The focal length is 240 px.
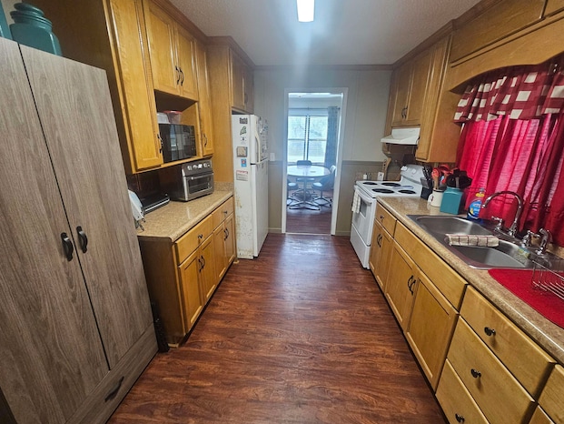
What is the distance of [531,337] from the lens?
2.71ft

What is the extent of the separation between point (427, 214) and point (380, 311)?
3.13 ft

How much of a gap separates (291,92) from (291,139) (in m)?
3.55

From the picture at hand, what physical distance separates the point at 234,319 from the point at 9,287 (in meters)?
1.46

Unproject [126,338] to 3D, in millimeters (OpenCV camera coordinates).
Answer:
(-907, 736, 1412)

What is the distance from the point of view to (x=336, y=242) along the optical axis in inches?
140

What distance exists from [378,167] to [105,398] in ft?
11.8

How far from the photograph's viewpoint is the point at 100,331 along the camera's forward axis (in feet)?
4.00

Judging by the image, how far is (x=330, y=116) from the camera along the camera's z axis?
20.9ft

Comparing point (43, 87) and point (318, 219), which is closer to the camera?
point (43, 87)

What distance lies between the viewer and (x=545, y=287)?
997mm

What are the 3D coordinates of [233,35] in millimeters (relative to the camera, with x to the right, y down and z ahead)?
(-446, -1639, 2229)

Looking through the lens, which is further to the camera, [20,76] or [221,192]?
[221,192]

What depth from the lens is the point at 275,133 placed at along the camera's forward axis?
11.3ft

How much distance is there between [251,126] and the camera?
2.51 m

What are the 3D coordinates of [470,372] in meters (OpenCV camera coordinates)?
(0.87, 0.74, 1.09)

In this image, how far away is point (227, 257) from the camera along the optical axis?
2618 millimetres

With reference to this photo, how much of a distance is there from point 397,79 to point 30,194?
11.4 feet

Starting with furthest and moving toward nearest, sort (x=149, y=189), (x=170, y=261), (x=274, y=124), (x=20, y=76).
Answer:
(x=274, y=124) → (x=149, y=189) → (x=170, y=261) → (x=20, y=76)

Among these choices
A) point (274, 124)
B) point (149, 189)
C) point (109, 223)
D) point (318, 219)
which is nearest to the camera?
point (109, 223)

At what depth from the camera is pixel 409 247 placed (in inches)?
69.7

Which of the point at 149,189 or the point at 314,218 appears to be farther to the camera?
the point at 314,218

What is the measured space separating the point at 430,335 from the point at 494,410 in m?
0.49
